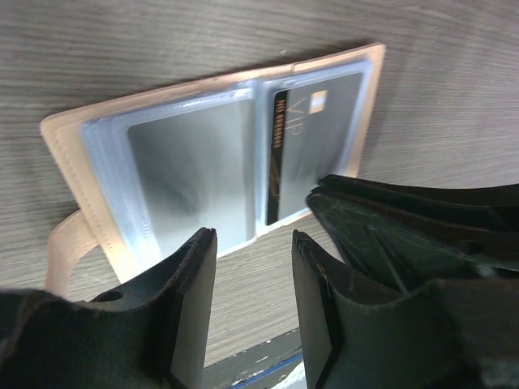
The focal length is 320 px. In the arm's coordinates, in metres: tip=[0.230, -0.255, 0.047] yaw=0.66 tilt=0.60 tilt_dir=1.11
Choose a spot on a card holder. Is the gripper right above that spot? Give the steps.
Card holder: pixel (116, 168)
Where the gripper would land: (230, 209)
Error right in the image ≈ -0.046 m
Error up in the image ≈ 0.038 m
Image right, in the arm's axes = (cos(yaw), sin(yaw)) = (cos(0.66), sin(0.66)) = (0.790, 0.613)
Image up, in the arm's axes = (-sin(yaw), cos(yaw)) = (-0.613, 0.790)
Move = error right * image right + error up * image up = -0.046 * (0.790, 0.613) + 0.038 * (-0.613, 0.790) = (-0.060, 0.002) m
Goal = tip + move = (0.230, -0.255) + (-0.060, 0.002) = (0.170, -0.253) m
Distance to move = sqrt((-0.060)^2 + 0.002^2) = 0.060 m
Lined up (within 0.02 m)? 0.060 >= 0.02, so no
